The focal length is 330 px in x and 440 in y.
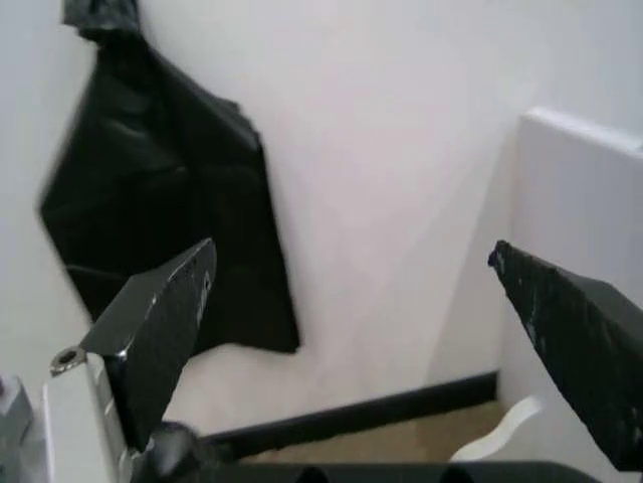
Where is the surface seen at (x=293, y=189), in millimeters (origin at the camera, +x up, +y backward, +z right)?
(59, -463, -34)

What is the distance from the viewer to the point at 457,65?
41.5 centimetres

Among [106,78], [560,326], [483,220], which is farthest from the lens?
[483,220]

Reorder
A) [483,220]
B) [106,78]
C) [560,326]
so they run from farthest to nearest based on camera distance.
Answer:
[483,220]
[106,78]
[560,326]

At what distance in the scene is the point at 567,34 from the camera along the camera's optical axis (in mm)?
407

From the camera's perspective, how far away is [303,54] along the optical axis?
40.3 centimetres

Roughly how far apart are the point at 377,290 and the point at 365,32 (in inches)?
11.13

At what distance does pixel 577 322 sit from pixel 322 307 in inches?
18.01

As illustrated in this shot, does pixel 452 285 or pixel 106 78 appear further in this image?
pixel 452 285

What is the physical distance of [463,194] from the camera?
474 millimetres

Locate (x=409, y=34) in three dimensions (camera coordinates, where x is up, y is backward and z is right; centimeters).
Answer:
(19.5, -40.0, 11.4)

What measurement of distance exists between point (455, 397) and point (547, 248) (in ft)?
0.918

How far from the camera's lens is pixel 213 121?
1.243 ft

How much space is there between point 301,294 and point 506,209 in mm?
328

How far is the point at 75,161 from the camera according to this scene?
40.2 centimetres

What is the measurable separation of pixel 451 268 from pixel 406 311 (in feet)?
0.292

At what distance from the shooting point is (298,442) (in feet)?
2.102

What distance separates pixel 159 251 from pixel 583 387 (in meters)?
0.467

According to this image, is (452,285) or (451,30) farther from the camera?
(452,285)

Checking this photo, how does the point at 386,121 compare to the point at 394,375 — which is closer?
the point at 386,121

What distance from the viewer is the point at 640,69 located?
0.425 meters

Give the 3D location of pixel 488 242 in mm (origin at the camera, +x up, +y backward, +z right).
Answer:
(3, -503, 266)

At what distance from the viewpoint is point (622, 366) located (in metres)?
0.072
